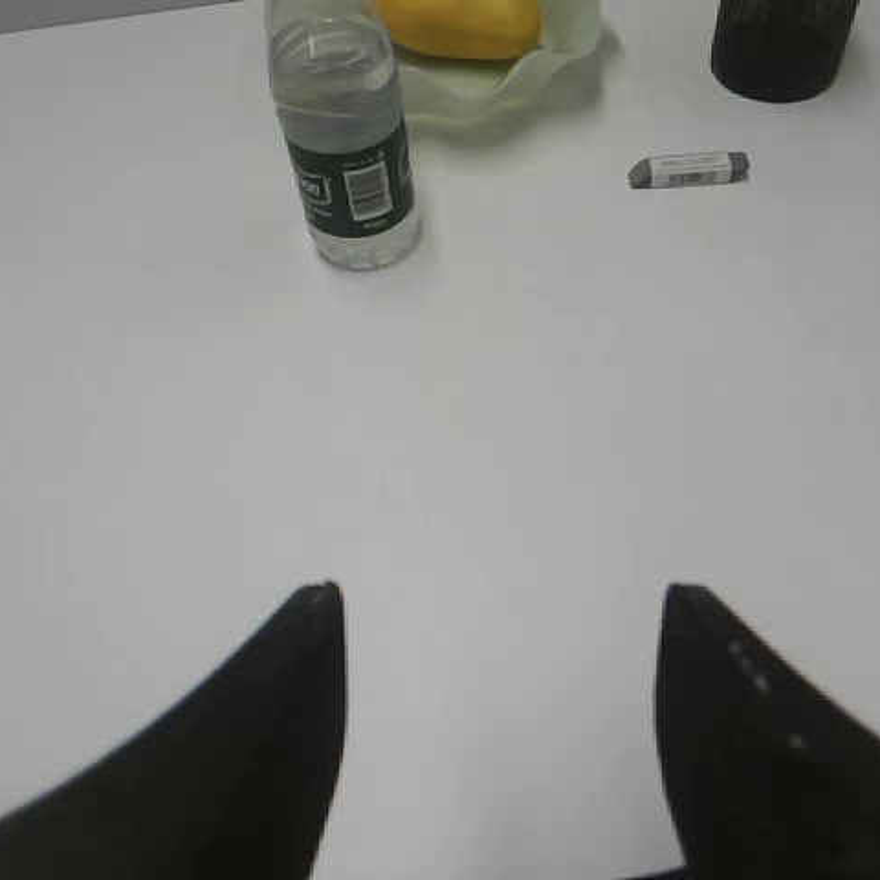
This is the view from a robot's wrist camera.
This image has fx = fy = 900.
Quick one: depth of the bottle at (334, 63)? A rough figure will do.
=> 40 cm
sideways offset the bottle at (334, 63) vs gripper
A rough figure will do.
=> 7 cm to the left
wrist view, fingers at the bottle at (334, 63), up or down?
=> up
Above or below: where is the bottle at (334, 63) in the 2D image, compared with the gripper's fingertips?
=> above
